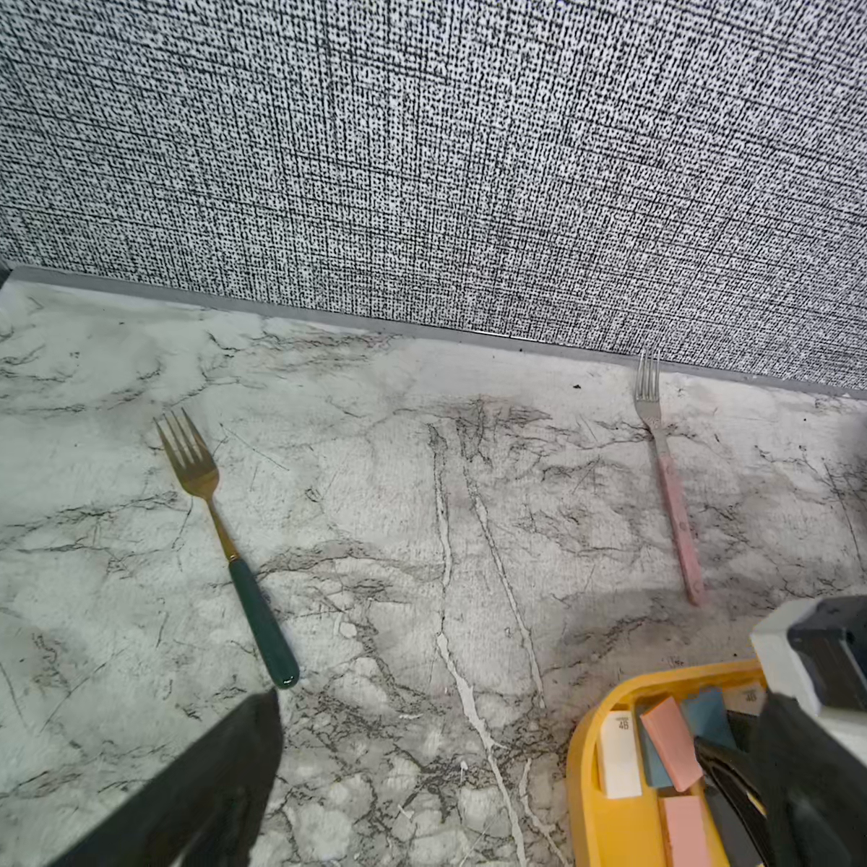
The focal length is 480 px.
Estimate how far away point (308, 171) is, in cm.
34.8
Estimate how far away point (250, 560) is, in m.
0.315
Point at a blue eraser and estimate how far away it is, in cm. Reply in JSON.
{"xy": [657, 778], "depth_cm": 29.3}
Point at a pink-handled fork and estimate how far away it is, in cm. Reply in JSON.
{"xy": [647, 371], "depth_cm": 45.8}
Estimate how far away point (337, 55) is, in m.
0.294
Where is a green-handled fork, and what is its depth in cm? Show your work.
Position in the image: (195, 467)
Edges: (170, 414), (295, 682)
Span in pixels = √((295 - 170)² + (682 - 414)²) = 296 px
Real span ≈ 19.7 cm
Depth = focal length × real span / span in pixels = 480 × 19.7 / 296 = 31.9 cm
